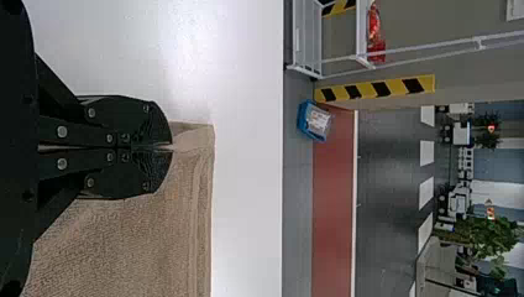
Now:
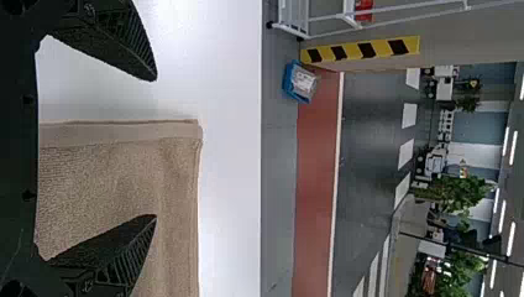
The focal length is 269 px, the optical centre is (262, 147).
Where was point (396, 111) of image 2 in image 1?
[412, 149]
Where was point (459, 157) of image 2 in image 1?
[483, 197]
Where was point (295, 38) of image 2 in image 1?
[309, 79]
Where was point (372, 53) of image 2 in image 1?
[387, 92]
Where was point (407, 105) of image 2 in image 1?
[423, 143]
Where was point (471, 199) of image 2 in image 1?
[504, 244]
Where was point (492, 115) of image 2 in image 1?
[514, 152]
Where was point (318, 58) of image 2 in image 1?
[332, 97]
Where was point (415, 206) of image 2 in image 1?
[441, 249]
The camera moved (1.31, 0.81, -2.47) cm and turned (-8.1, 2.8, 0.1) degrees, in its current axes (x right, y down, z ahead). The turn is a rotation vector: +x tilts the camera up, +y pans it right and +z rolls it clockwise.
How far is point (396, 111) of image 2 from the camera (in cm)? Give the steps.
Same point in image 1: (412, 149)
Lens distortion: small
Corrected for the turn = (412, 149) rotated by (8.1, -2.8, -0.1) degrees = (396, 111)
Shift in x = 396 - 396 = 0 px, too small to triangulate
Estimated depth ~ 511.4 cm
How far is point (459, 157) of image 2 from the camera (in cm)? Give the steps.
Same point in image 1: (483, 197)
Lens distortion: small
Corrected for the turn = (483, 197) rotated by (8.1, -2.8, -0.1) degrees = (459, 157)
Shift in x = 459 - 459 = 0 px, too small to triangulate
Estimated depth ~ 1180.3 cm
